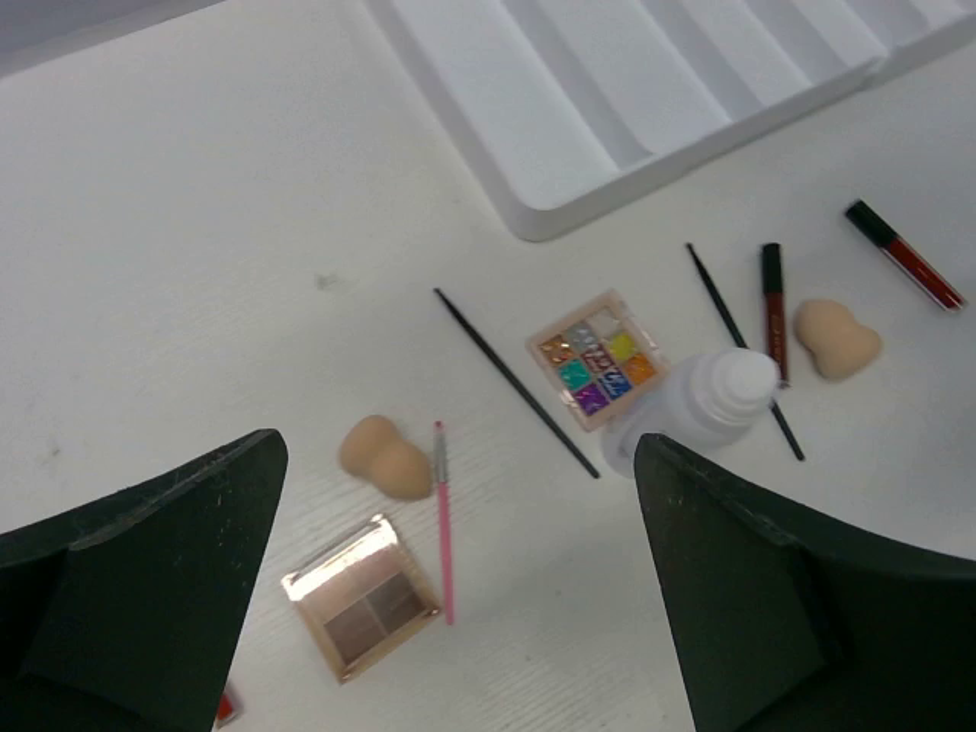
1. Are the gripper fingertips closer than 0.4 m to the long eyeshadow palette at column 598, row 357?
yes
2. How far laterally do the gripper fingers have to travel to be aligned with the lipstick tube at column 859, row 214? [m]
right: 0.274
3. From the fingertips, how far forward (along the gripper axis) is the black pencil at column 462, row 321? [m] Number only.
0.194
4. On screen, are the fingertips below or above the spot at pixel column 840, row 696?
above
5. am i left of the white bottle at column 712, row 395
yes
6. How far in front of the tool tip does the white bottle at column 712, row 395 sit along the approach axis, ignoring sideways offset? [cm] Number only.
6.2
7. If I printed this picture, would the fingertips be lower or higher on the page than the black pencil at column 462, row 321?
lower
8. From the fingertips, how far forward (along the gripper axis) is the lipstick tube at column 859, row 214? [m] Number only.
0.277
